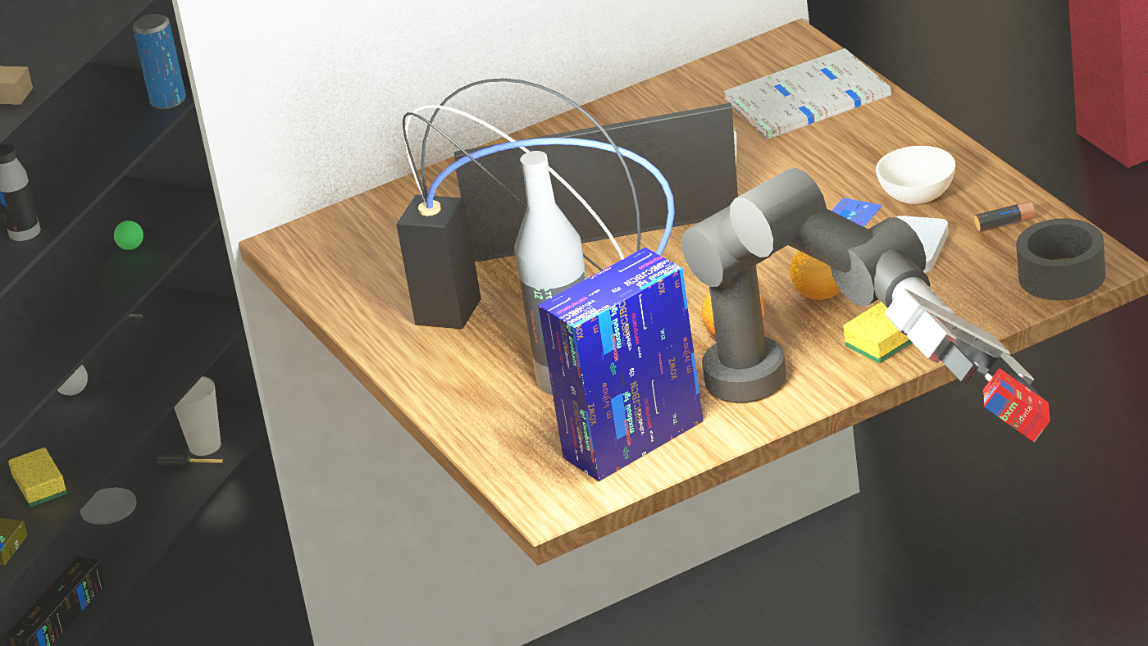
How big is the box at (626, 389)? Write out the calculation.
True size ≈ 22.3 cm
Edge pixels: (607, 268), (638, 458)
Size in pixels = √((638 - 607)² + (458 - 268)²) = 193 px
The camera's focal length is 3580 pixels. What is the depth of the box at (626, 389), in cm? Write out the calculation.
Depth = focal length × true size / size in pixels = 3580 × 22.3 / 193 = 413.6 cm
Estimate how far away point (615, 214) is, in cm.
436.8
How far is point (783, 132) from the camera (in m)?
4.555
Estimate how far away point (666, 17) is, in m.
4.684
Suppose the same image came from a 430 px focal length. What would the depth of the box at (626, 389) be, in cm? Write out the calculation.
Depth = focal length × true size / size in pixels = 430 × 22.3 / 193 = 49.7 cm
